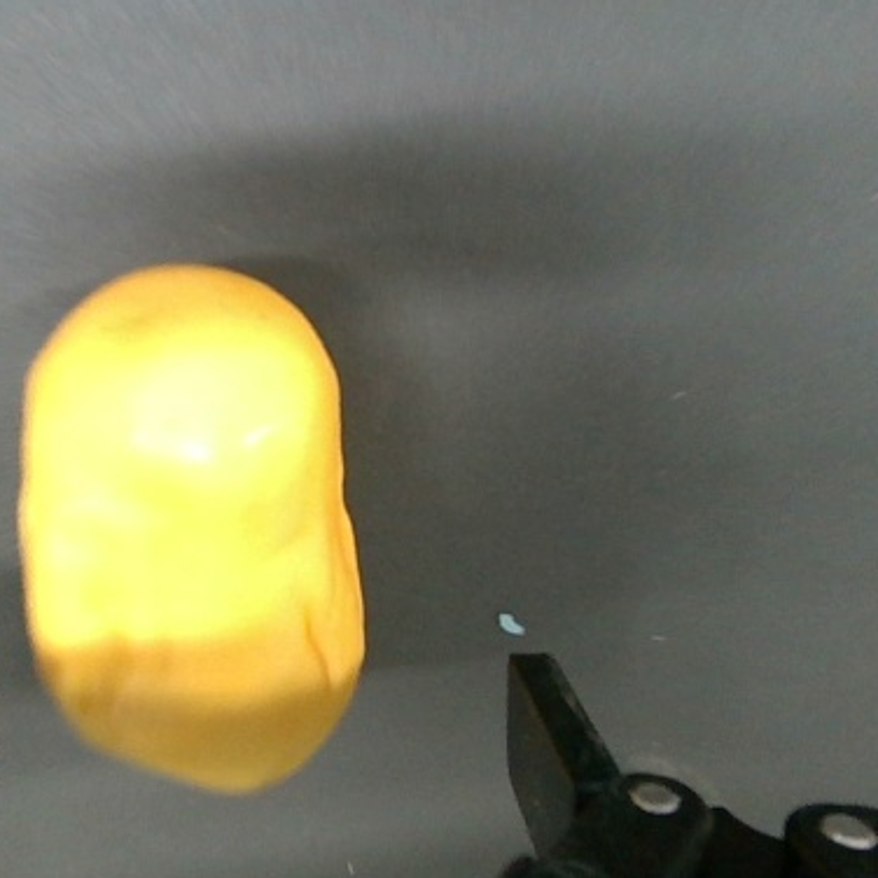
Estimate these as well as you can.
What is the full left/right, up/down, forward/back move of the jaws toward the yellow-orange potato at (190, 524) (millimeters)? Left: 7 mm / up: 43 mm / back: 26 mm.
